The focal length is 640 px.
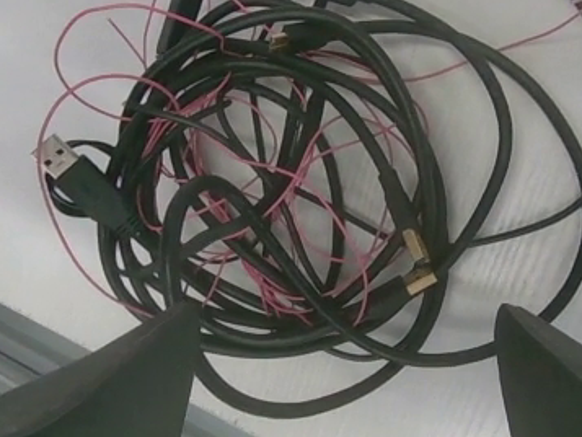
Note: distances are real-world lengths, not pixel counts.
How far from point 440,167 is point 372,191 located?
0.110 ft

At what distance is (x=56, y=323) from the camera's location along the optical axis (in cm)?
36.9

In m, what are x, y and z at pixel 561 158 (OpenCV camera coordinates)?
(0.114, -0.025, 0.260)

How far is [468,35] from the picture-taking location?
0.28 m

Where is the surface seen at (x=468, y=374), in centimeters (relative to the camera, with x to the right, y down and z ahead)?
(7.8, 6.8, 26.9)

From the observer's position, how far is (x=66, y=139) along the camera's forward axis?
376 mm

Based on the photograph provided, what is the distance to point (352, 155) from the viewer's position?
0.30 metres

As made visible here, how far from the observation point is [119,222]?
267 mm

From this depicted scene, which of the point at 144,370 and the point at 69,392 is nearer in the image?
the point at 69,392

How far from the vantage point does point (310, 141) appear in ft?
0.94

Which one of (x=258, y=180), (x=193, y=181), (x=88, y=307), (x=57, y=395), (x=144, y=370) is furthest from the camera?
(x=88, y=307)

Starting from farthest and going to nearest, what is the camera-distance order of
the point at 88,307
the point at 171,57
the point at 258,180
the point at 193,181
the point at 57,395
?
1. the point at 88,307
2. the point at 258,180
3. the point at 171,57
4. the point at 193,181
5. the point at 57,395

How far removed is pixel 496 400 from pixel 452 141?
0.377 feet

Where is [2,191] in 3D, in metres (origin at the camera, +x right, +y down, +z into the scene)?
(-0.170, -0.015, 0.394)

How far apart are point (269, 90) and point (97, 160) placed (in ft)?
0.37

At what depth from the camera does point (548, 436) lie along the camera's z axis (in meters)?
0.11

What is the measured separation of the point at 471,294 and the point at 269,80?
14.2 cm

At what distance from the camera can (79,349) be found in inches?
14.20

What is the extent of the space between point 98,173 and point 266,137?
0.09m

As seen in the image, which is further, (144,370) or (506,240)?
(506,240)

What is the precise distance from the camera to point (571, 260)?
0.25 meters

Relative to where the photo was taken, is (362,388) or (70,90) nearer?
(362,388)

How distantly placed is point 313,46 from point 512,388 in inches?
7.49
